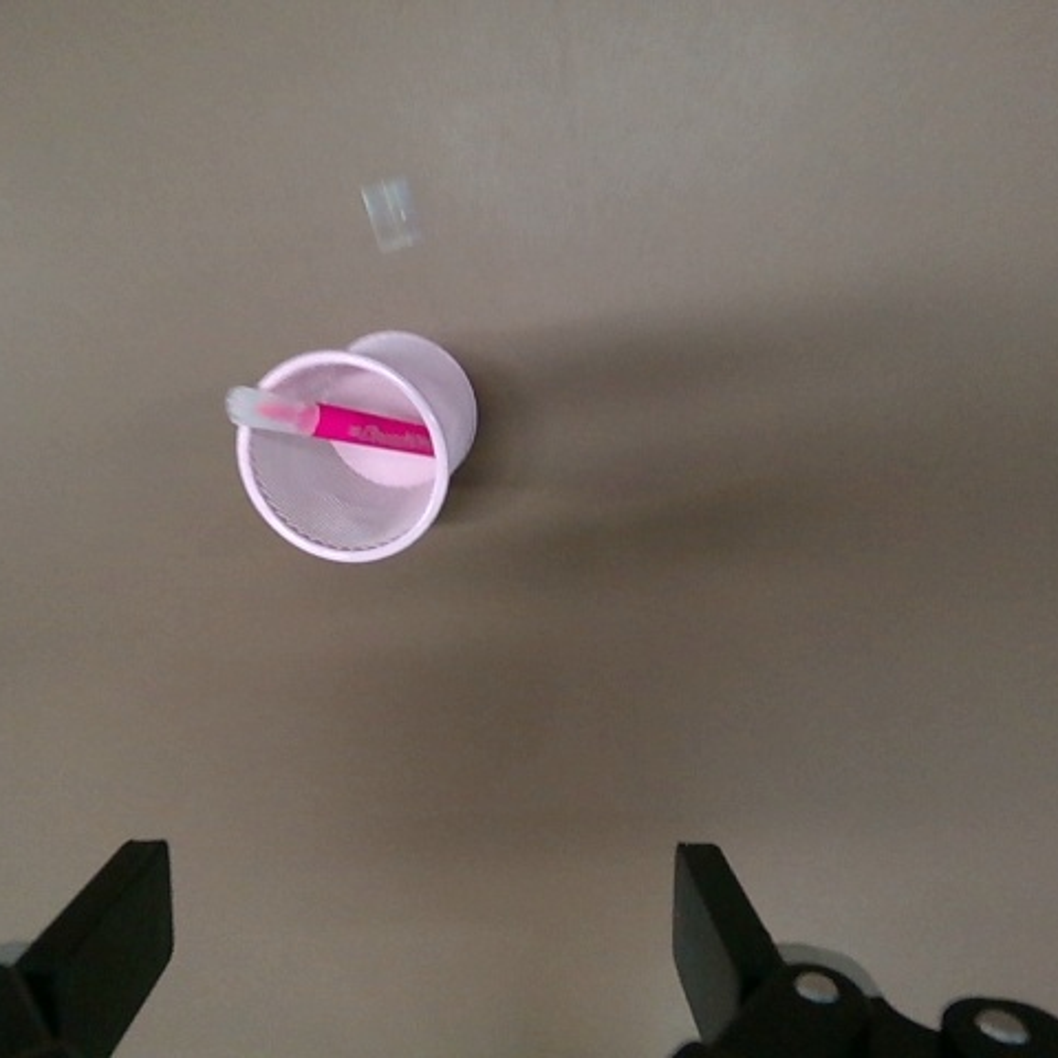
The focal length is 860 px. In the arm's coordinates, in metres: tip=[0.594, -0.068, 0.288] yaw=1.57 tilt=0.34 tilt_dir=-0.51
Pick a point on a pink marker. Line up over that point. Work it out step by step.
Pink marker: pixel (261, 408)
Going straight down, the gripper lands at: (556, 448)
Gap right in the picture: about -0.107 m
Gap up in the picture: about 0.042 m
Picture right, in the arm's axes = (cos(yaw), sin(yaw)) = (cos(1.57), sin(1.57)) = (0.001, 1.000)
Picture up, in the arm's axes = (-sin(yaw), cos(yaw)) = (-1.000, 0.001)
Move = gap right * picture right + gap up * picture up = -0.107 * (0.001, 1.000) + 0.042 * (-1.000, 0.001) = (-0.042, -0.107) m
Goal = tip + move = (0.594, -0.068) + (-0.042, -0.107) = (0.552, -0.175) m
Length of the move = sqrt((-0.042)^2 + (-0.107)^2) = 0.115 m
Already lined up (within 0.02 m)? 0.115 >= 0.02, so no
